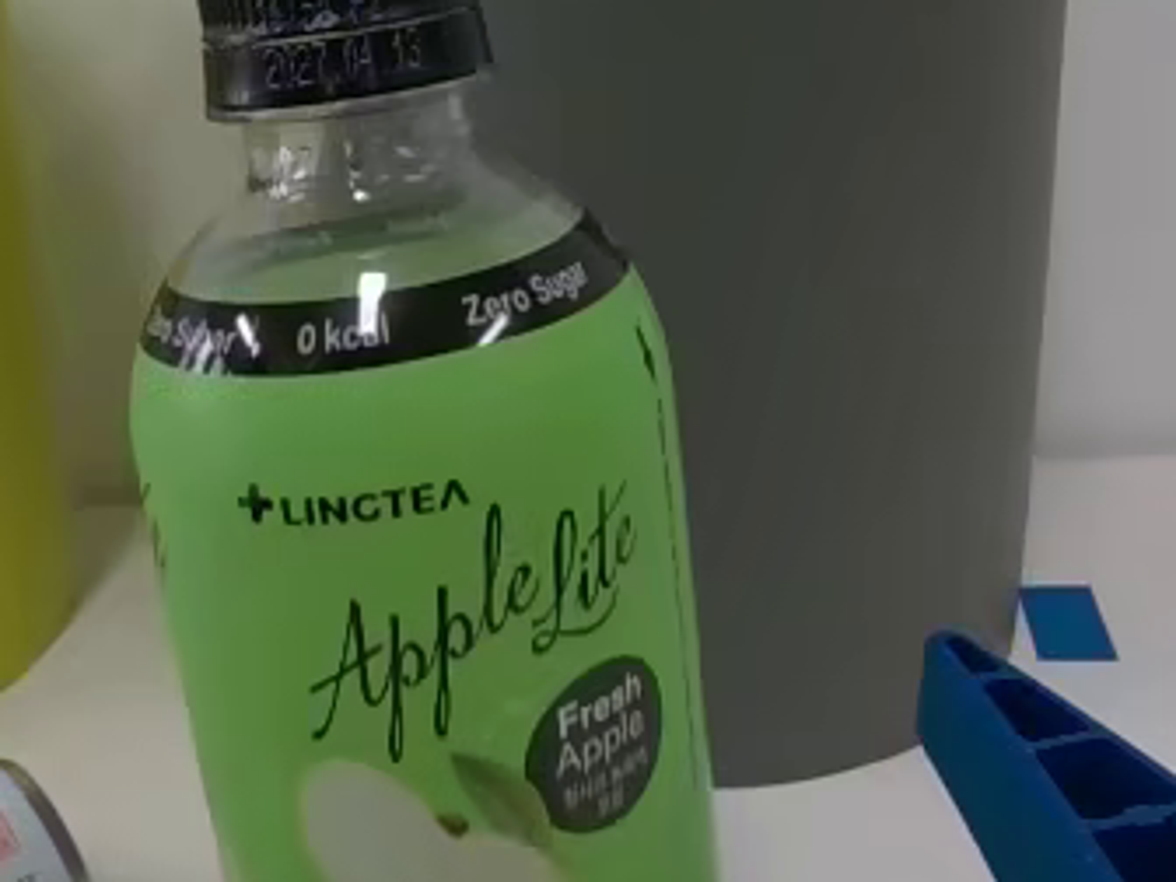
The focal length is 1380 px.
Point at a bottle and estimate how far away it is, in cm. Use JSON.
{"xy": [411, 484], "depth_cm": 13.2}
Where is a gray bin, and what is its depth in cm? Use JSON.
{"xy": [813, 43], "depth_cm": 25.4}
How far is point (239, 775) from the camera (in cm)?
14.9
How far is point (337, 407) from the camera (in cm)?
13.2
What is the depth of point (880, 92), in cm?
26.1
